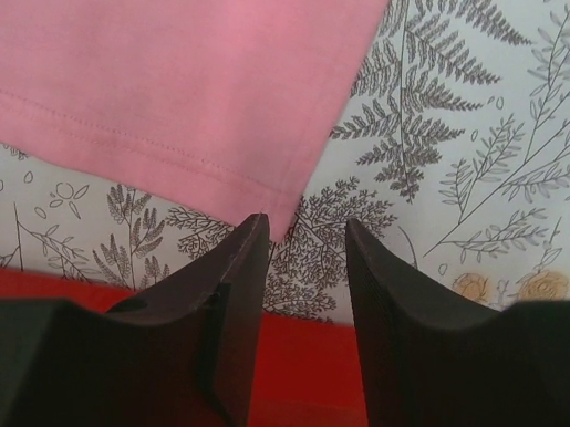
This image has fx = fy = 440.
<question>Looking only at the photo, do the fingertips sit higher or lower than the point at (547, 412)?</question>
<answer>higher</answer>
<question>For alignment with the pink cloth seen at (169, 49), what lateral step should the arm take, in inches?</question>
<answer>left: 2 in</answer>
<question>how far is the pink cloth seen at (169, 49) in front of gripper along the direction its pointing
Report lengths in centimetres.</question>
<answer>around 6 cm</answer>
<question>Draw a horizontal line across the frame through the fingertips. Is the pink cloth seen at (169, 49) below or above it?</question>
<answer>above</answer>
